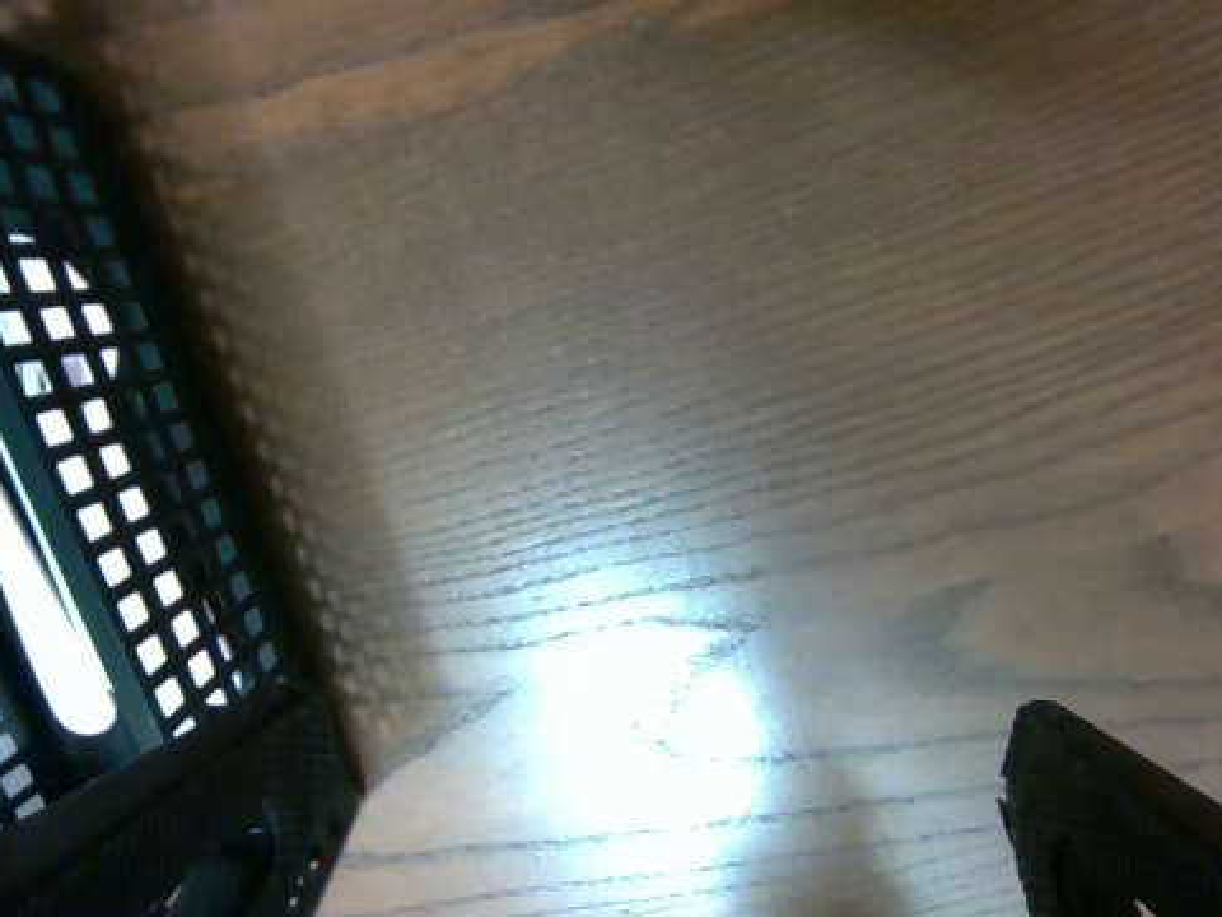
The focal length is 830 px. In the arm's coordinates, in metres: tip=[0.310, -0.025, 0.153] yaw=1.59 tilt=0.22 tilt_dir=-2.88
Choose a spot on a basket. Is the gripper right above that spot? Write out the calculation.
Basket: pixel (187, 551)
Going straight down, the gripper lands at: (694, 454)
Error right in the picture ≈ -0.141 m
Error up in the picture ≈ -0.022 m
Picture right, in the arm's axes = (cos(yaw), sin(yaw)) = (cos(1.59), sin(1.59)) = (-0.019, 1.000)
Picture up, in the arm's axes = (-sin(yaw), cos(yaw)) = (-1.000, -0.019)
Move = error right × picture right + error up × picture up = -0.141 × (-0.019, 1.000) + (-0.022) × (-1.000, -0.019) = (0.025, -0.141) m
Goal = tip + move = (0.310, -0.025) + (0.025, -0.141) = (0.335, -0.166) m
Distance to move = √(0.025² + (-0.141)²) = 0.143 m
Lined up (within 0.02 m)? 0.143 ≥ 0.02, so no
